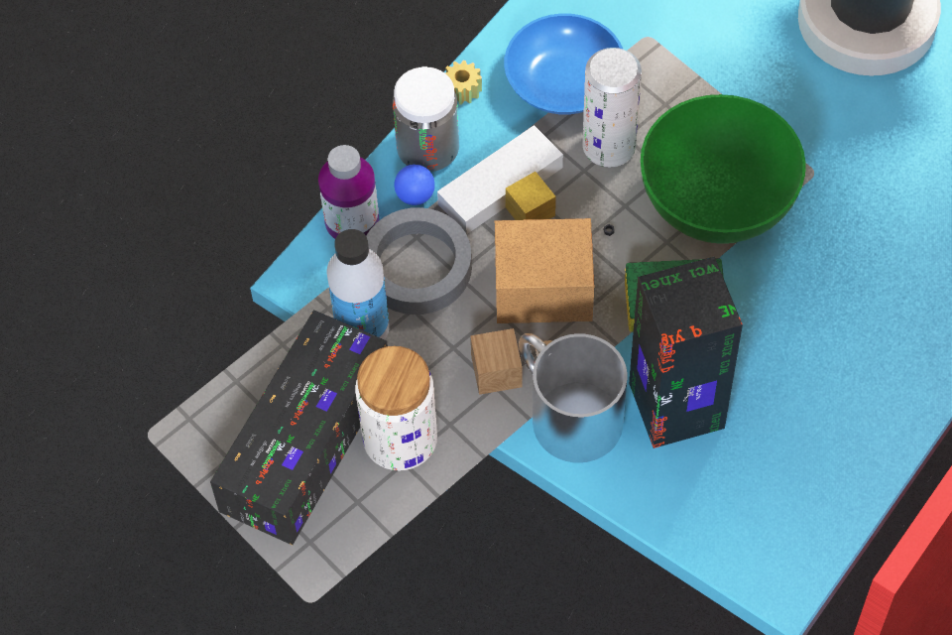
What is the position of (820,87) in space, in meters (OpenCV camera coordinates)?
(0.348, -0.232, 2.222)

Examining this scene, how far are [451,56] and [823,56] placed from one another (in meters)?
0.969

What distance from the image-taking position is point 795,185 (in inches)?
83.02

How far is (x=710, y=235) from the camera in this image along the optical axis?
2.069 meters

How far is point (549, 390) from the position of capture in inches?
80.73

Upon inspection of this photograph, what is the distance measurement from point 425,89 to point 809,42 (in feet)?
1.352

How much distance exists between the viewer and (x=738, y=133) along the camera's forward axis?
7.092 feet

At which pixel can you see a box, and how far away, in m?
(683,351), 1.875 m

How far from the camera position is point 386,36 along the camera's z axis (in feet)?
10.272

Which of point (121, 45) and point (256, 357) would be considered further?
point (121, 45)

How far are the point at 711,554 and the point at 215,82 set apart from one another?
1.374 metres

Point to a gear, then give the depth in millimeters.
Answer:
[465, 80], 2231 millimeters

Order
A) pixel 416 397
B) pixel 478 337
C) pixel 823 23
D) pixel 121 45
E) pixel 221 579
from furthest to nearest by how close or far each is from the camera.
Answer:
pixel 121 45, pixel 221 579, pixel 823 23, pixel 478 337, pixel 416 397

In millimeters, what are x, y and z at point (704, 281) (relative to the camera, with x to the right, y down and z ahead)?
(196, -31, 1886)

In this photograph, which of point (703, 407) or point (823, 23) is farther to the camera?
point (823, 23)

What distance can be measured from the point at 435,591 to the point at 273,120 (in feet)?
2.439

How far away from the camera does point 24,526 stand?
276.6cm

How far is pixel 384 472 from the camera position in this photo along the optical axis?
6.629 ft

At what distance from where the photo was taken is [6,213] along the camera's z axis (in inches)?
117.97
